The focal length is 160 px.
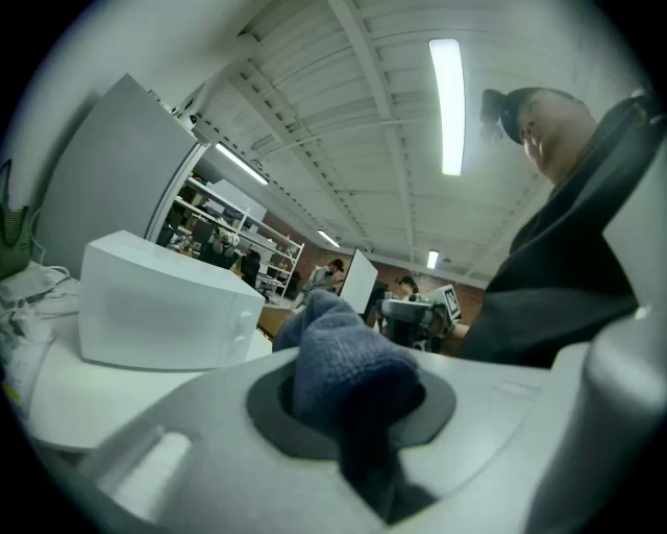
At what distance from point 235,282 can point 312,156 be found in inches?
98.56

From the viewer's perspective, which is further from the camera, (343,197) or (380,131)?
(343,197)

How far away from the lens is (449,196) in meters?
1.883

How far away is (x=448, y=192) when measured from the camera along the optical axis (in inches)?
71.81

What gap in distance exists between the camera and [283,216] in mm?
4114

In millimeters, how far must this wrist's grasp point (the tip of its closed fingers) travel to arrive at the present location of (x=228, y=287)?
391

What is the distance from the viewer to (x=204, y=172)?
8.576 feet

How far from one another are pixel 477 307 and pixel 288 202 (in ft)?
19.124

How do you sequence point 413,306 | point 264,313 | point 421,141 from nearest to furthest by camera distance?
point 413,306, point 264,313, point 421,141

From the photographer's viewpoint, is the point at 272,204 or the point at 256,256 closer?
the point at 256,256

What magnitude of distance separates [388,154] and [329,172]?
1091 millimetres

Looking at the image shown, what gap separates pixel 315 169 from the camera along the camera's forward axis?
2.387 metres

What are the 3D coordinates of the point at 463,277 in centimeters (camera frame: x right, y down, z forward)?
(354.3, 31.7, 380.7)

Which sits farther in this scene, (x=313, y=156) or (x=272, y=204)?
(x=272, y=204)

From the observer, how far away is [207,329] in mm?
300

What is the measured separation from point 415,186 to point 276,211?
335.7 cm

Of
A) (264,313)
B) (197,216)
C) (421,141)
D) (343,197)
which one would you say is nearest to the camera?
(264,313)

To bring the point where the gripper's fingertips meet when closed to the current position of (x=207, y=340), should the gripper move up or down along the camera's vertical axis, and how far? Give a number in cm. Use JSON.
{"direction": "down", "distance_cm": 12.9}

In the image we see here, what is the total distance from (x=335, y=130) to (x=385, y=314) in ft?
6.599

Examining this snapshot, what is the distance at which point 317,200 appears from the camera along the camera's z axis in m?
3.570

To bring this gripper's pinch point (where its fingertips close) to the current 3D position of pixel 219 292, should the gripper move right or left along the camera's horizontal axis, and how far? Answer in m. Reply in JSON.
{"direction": "left", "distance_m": 0.292}

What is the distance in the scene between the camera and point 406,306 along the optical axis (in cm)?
23.7

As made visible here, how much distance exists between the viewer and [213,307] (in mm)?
308

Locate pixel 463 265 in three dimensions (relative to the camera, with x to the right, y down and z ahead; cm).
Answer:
(332.2, -3.9, 357.5)

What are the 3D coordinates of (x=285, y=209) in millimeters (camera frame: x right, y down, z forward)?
(-1480, -1583, 4025)

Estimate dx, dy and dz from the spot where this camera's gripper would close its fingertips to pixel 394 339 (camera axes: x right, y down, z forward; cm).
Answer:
(8.6, 7.1, 13.7)

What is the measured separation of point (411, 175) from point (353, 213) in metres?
1.808
